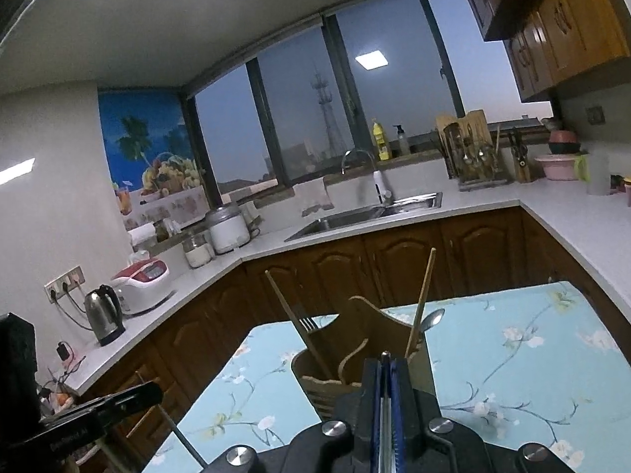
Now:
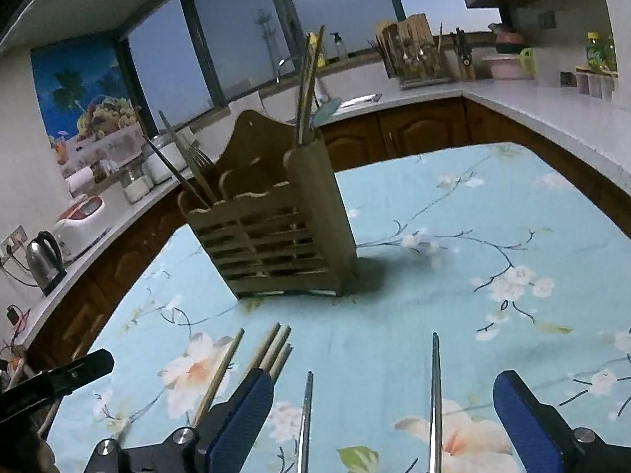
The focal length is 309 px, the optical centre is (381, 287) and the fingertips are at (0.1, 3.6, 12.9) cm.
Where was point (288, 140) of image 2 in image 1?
[392, 332]
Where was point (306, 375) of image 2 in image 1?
out of view
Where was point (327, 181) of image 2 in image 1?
[425, 374]
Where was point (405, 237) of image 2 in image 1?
[477, 404]
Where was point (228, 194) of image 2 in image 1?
[345, 380]
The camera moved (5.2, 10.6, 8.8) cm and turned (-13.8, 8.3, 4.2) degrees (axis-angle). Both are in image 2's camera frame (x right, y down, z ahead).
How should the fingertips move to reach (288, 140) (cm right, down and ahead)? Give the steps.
In image 1: (392, 332)
Lens distortion: too large to triangulate
Depth ≈ 25.5 cm
Right of the camera ≈ -8.7 cm
Down from the camera ≈ -13.7 cm
Offset = (right, down, depth) - fingertips = (-8.7, -13.7, 25.5) - (0.1, 3.6, 12.9) = (-8.8, -17.3, 12.6) cm
Between the fingers? no
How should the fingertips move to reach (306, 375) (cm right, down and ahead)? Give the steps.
In image 1: out of view, so can't triangulate
Depth ≈ 22.4 cm
Right of the camera ≈ -5.7 cm
Down from the camera ≈ 6.7 cm
Offset = (right, down, depth) - fingertips = (-5.7, 6.7, 22.4) - (0.1, 3.6, 12.9) = (-5.8, 3.1, 9.5) cm
Between the fingers? no
